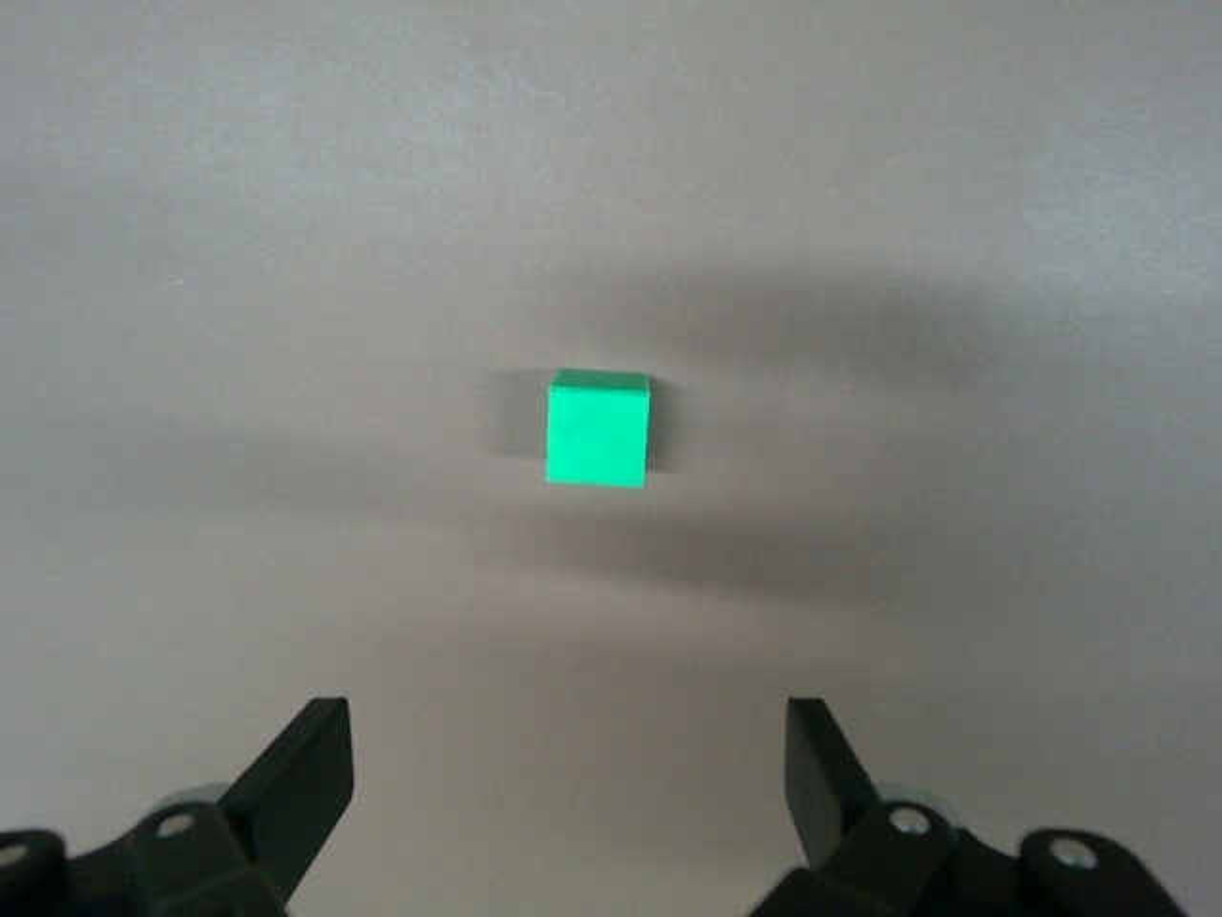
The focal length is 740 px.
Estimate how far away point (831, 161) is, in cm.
25.6
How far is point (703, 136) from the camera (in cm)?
25.5
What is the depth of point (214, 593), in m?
0.320
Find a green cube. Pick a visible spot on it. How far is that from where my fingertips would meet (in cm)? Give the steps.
Where the fingertips would meet: at (569, 746), depth ≈ 16.4 cm
Green cube: at (602, 430), depth ≈ 24.8 cm
Ahead = object depth - fingertip depth = 24.8 - 16.4 = 8.4 cm
Right of the fingertips ≈ 0.6 cm
Down from the fingertips ≈ -7.4 cm
Total distance = sqrt(ahead^2 + right^2 + down^2) = sqrt(8.4^2 + 0.6^2 + (-7.4)^2) = 11.2 cm
